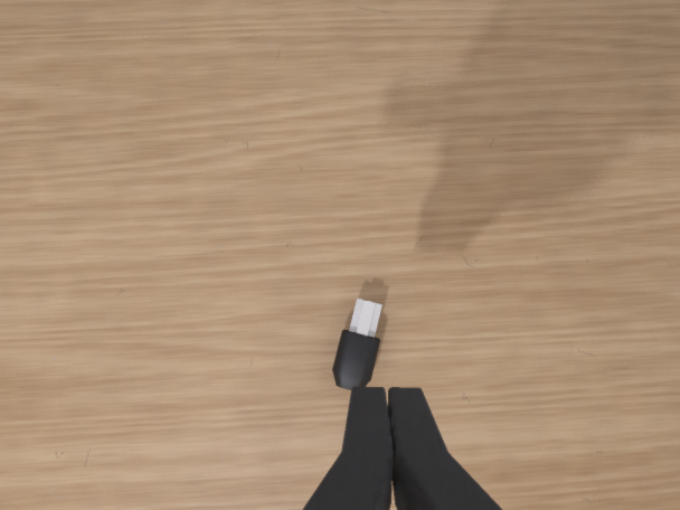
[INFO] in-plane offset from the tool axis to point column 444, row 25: 4 cm to the right, 14 cm up
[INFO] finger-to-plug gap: 6 cm
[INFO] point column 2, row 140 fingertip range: 23 cm
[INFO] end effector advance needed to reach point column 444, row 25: 13 cm
